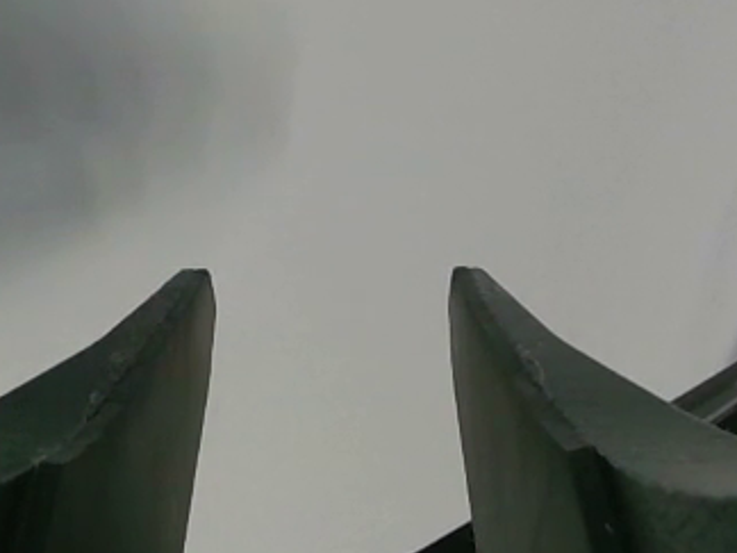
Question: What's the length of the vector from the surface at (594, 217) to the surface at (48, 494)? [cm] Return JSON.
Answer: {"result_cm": 24.5}

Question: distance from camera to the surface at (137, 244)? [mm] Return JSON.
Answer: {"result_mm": 166}

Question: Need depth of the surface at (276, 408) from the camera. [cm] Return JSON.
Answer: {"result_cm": 22.2}

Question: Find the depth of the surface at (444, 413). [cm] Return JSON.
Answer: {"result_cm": 28.2}

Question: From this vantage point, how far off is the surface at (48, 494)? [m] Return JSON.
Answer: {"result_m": 0.068}

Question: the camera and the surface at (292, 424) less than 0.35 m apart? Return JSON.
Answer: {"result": true}

